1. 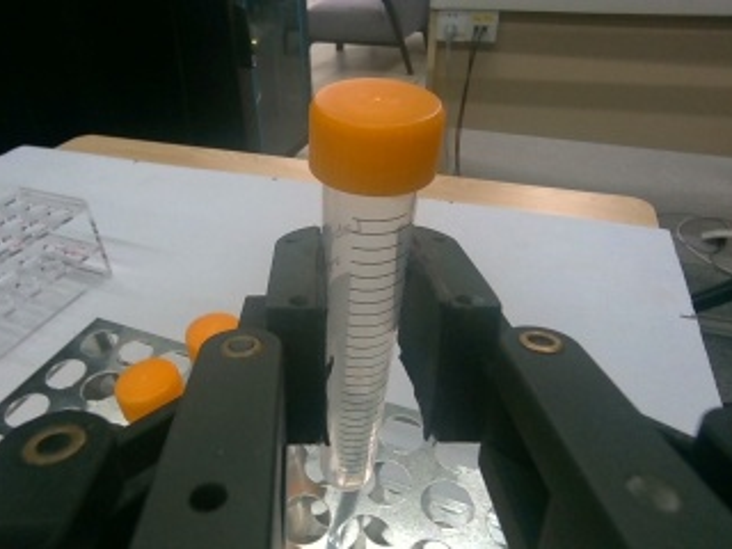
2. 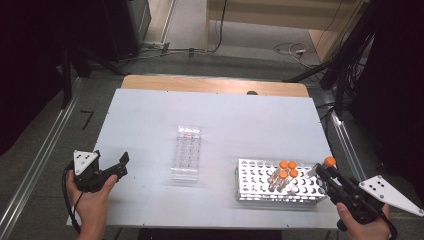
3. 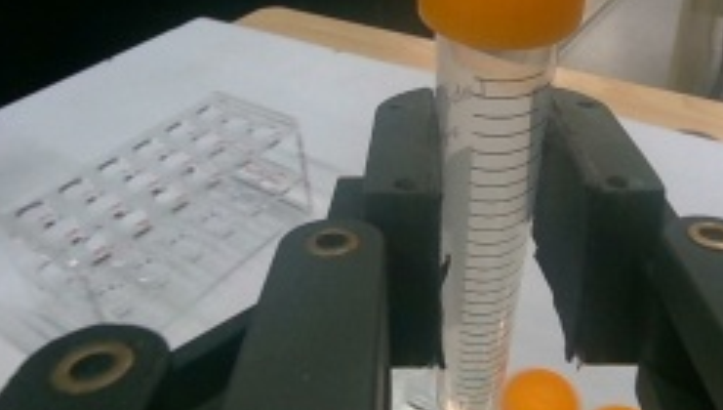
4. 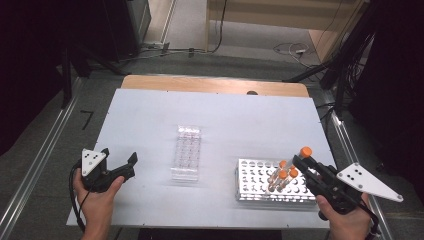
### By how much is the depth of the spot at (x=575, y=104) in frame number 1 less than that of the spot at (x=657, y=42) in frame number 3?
0.63 m

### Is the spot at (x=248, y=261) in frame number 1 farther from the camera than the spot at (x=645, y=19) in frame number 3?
Nope

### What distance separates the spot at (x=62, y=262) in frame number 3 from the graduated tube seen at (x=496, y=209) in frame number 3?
0.29 m

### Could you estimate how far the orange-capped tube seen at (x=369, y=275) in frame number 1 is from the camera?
0.09 m

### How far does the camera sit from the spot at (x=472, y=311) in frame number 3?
0.10 m

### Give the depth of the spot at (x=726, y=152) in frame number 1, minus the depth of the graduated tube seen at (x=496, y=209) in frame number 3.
1.36 m

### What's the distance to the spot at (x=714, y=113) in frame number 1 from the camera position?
1.41 m

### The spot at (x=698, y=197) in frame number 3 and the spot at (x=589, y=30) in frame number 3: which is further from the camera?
The spot at (x=589, y=30) in frame number 3

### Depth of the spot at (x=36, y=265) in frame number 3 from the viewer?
0.39 m

